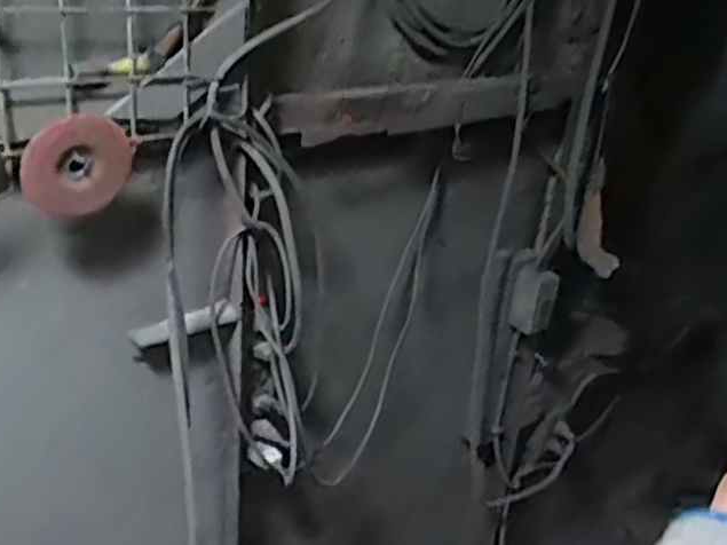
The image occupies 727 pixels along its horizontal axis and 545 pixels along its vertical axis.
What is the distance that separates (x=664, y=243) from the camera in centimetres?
136.5

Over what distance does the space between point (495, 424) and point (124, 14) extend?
90.5 cm

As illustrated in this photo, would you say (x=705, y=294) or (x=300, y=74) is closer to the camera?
(x=300, y=74)

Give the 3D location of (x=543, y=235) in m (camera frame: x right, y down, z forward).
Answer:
(0.276, -0.057, 1.191)

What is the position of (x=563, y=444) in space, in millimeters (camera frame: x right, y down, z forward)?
(359, 310, 1393)

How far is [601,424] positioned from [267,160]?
39.97 inches

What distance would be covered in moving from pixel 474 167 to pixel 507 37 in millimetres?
172

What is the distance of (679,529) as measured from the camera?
252 millimetres

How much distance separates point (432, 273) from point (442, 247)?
0.139 feet

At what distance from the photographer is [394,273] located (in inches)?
42.17

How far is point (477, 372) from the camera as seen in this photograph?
1.227 m

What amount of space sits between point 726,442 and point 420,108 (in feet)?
3.541

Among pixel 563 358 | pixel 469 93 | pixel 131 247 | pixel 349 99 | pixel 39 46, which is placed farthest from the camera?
pixel 563 358

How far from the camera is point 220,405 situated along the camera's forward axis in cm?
84.5

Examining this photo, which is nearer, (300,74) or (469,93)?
(300,74)

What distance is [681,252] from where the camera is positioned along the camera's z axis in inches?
54.75

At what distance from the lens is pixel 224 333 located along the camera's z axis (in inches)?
32.23

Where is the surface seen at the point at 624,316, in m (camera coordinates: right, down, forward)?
(0.518, 0.088, 1.547)

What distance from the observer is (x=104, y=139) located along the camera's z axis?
61.4 cm

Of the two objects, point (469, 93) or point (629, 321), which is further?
point (629, 321)

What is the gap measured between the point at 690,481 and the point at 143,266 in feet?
4.611

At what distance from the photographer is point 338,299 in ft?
3.354

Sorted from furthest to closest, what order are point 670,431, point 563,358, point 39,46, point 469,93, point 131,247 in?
point 670,431, point 563,358, point 469,93, point 131,247, point 39,46
